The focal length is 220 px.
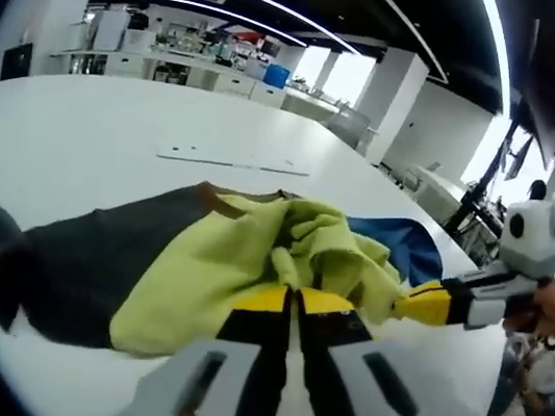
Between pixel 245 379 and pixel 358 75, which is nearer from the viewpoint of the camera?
pixel 245 379

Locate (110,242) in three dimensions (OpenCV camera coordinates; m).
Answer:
(-0.149, 0.033, 0.153)

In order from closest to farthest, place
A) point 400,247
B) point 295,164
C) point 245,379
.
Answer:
point 245,379, point 400,247, point 295,164

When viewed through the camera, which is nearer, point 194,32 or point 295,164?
point 295,164

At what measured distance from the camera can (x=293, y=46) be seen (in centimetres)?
561.3

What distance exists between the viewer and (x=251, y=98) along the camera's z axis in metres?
2.130

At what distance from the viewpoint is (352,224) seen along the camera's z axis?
34.8cm

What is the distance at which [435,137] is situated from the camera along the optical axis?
379.2 cm

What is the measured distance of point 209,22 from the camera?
4.269m

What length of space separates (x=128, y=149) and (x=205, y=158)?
13.2 cm

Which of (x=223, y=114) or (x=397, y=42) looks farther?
(x=397, y=42)

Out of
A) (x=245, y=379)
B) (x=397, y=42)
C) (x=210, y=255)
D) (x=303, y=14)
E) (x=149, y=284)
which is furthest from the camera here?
(x=303, y=14)

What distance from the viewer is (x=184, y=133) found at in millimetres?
385

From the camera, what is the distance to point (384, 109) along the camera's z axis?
361.2 cm

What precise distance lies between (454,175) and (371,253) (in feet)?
16.129

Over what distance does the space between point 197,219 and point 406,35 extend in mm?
4621

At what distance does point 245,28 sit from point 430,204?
253.96 inches

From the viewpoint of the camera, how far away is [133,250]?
162 mm

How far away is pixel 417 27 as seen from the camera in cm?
207.9

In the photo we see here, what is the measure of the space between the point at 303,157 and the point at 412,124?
16.973 ft

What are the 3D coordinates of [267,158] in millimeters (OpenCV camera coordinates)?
(-21, -99, 433)

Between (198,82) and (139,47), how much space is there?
8.597 feet

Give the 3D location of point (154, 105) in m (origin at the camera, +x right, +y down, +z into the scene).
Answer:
(-0.315, -0.251, 0.448)
